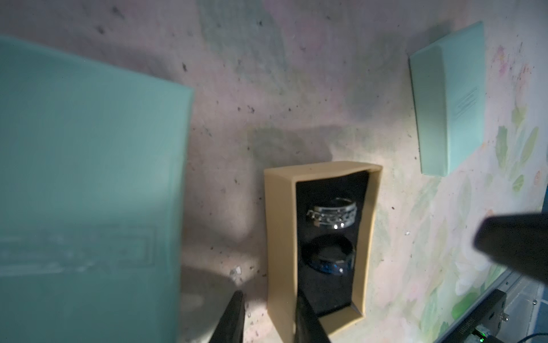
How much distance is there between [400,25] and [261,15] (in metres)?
0.09

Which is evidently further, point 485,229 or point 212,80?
point 485,229

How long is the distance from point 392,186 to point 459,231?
5.16 inches

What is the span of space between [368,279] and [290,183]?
0.12m

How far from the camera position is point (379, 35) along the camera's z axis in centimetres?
10.6

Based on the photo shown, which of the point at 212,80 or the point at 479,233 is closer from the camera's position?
the point at 212,80

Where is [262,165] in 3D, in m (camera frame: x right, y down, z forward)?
(-0.003, -0.008, 0.089)

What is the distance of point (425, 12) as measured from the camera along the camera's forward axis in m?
0.12

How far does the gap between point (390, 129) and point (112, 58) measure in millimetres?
143

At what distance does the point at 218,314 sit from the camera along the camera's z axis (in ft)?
0.30

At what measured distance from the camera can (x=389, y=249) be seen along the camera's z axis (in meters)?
0.15

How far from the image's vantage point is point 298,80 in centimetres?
9.0

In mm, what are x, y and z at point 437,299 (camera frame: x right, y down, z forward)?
(177, 112, 199)

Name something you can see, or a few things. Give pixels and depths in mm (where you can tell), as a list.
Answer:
- small tan box (280,237): 85 mm
- silver chain-pattern ring (332,215)

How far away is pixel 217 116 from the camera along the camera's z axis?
77 millimetres

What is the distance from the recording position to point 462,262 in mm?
211

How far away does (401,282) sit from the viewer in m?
0.16

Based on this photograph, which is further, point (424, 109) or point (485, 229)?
point (485, 229)
